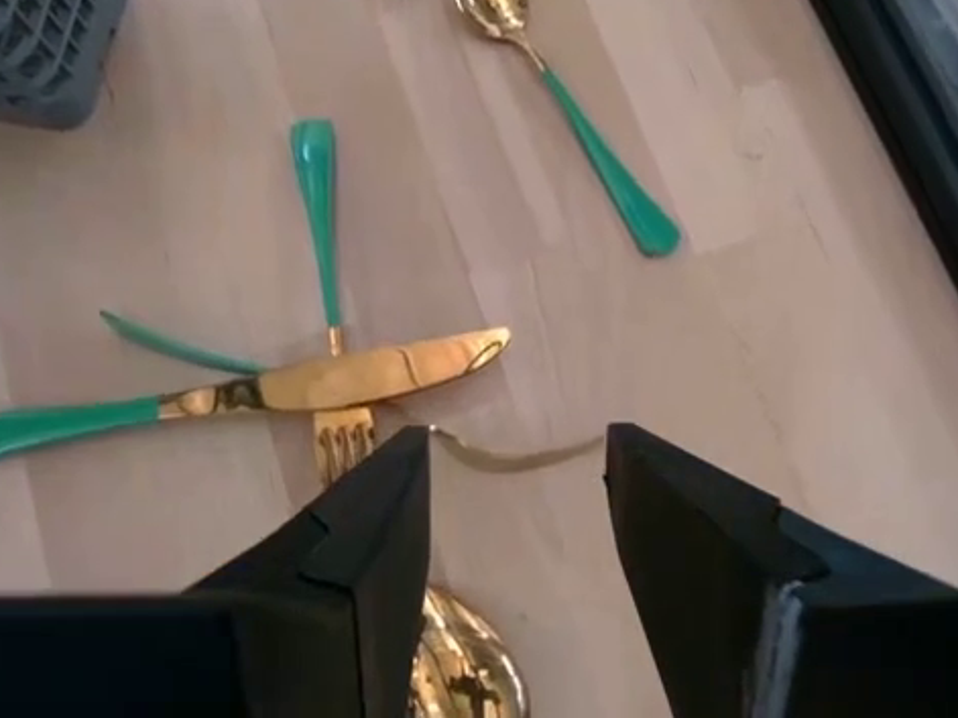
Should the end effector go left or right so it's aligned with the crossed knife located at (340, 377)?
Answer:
Left.
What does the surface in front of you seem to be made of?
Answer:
It seems to be made of light-coloured wood.
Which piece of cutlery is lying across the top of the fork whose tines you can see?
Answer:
A knife is lying across the top of that fork.
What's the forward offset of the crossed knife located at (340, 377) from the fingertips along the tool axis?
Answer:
5.1 inches.
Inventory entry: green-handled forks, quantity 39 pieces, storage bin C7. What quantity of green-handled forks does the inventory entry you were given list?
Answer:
39 pieces
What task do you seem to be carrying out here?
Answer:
I seem to be picking up or sorting scattered cutlery.
